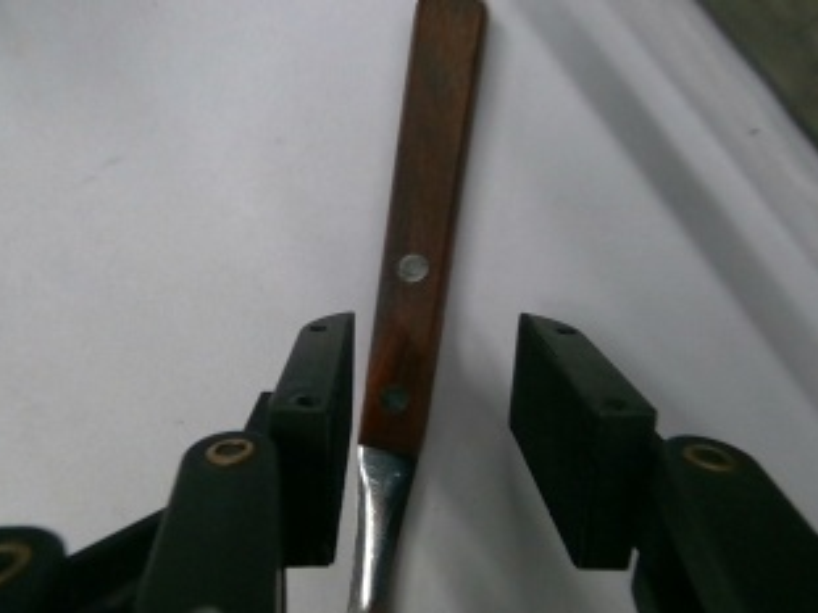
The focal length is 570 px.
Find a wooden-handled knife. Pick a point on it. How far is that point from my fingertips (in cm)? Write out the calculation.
Where the fingertips would meet: pixel (423, 349), depth ≈ 11.2 cm
Wooden-handled knife: pixel (427, 222), depth ≈ 11.8 cm
Forward = object depth - fingertip depth = 11.8 - 11.2 = 0.6 cm
Right of the fingertips ≈ 0.1 cm
Down from the fingertips ≈ -2.6 cm
Distance = sqrt(forward^2 + right^2 + down^2) = sqrt(0.6^2 + 0.1^2 + (-2.6)^2) = 2.7 cm
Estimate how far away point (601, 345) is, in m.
0.12
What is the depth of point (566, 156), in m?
0.12
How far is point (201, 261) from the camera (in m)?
0.14
